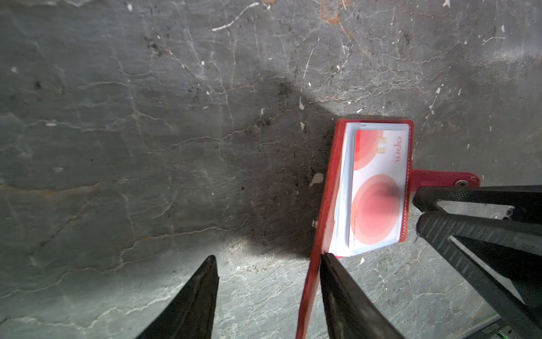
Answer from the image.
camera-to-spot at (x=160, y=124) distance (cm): 9.9
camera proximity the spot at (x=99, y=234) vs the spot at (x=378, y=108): spot at (x=99, y=234)
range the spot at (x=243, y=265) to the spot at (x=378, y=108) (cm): 15.3
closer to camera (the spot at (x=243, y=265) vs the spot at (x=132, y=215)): spot at (x=132, y=215)
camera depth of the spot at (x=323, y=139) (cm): 13.8
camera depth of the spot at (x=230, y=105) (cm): 11.1
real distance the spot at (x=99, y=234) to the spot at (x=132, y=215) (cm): 1.6
